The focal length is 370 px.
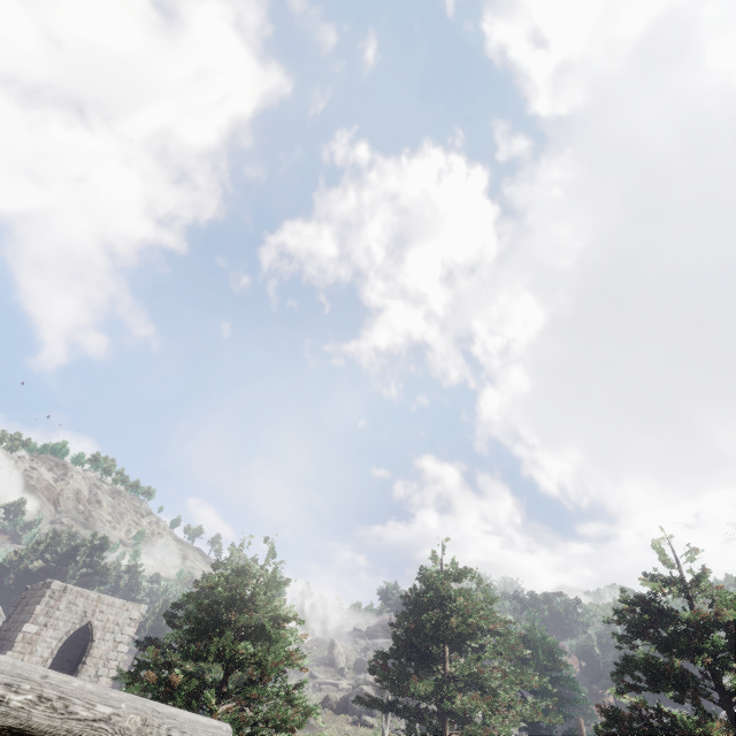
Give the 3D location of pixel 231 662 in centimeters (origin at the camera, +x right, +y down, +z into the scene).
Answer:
(-396, 857, 1069)

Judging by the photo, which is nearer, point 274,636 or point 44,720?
point 44,720

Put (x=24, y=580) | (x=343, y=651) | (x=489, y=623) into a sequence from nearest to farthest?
(x=489, y=623) < (x=24, y=580) < (x=343, y=651)

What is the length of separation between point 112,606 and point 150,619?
41.6m

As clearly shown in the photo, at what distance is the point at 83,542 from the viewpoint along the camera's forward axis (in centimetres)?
5088

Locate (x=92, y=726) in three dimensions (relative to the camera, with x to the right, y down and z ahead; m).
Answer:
(-2.41, 3.13, 3.22)

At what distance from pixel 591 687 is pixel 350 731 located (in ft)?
188

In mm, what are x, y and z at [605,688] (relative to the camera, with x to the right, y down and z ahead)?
(35190, 47459, 54531)

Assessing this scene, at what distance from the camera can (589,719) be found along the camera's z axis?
33.1 meters

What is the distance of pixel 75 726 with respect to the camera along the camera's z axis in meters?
3.14

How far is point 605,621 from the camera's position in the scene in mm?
12273

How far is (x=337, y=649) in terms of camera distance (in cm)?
6606

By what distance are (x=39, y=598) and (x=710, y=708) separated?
62.9 m

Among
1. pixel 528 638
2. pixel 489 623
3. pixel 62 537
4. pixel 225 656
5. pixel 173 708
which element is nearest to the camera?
pixel 173 708

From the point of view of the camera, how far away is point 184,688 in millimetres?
9070

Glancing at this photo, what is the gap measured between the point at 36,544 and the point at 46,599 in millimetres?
39013

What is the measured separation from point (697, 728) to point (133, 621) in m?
28.8

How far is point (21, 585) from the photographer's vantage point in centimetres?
4991

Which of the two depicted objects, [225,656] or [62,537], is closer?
[225,656]

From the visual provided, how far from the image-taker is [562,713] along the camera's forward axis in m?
23.9

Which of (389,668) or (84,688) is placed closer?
(84,688)

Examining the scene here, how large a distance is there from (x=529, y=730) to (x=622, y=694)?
17931 millimetres

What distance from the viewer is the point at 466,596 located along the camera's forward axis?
57.3ft
